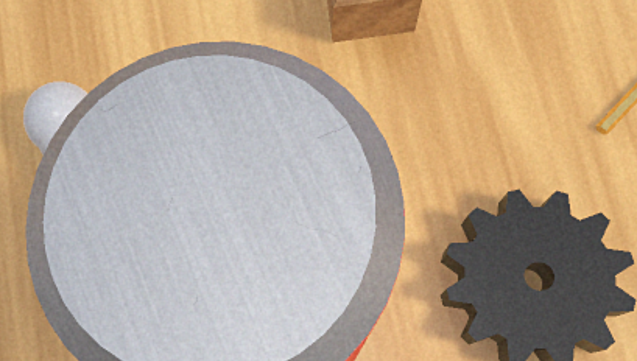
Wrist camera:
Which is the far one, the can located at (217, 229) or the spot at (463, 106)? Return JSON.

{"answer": "spot at (463, 106)"}

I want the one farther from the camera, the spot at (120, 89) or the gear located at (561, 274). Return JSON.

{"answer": "gear located at (561, 274)"}

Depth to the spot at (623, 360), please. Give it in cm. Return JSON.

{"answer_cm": 23.3}

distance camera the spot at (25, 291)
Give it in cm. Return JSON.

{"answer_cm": 23.9}

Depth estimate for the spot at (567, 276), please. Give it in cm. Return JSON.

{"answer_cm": 22.6}

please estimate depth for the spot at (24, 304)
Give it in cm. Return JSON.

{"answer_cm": 23.8}

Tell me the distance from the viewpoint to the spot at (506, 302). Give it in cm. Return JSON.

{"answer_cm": 22.4}

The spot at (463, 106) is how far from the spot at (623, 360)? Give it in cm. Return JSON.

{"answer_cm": 8.4}

